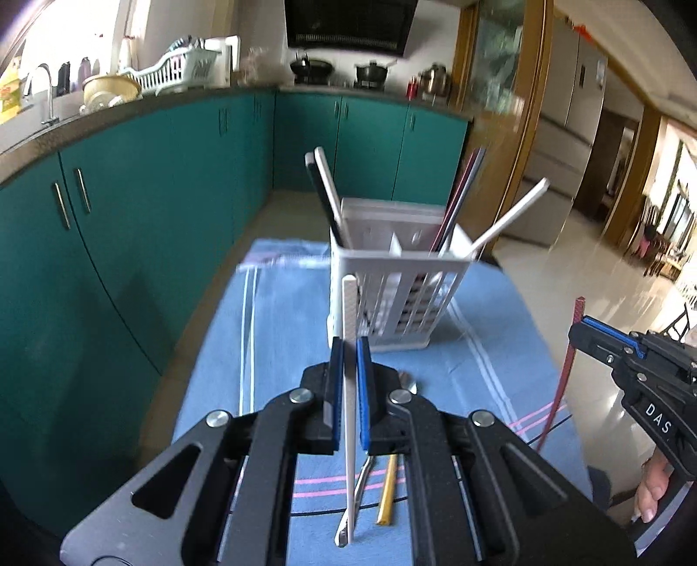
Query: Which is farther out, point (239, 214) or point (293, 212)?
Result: point (293, 212)
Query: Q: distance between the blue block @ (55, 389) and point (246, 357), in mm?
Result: Not in this picture.
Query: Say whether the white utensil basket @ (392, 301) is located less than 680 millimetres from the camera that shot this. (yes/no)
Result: Yes.
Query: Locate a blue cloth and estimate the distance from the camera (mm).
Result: (279, 348), 327 millimetres
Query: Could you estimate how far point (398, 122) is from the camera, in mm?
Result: 1507
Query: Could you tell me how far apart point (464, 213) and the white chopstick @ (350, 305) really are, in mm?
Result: 1750
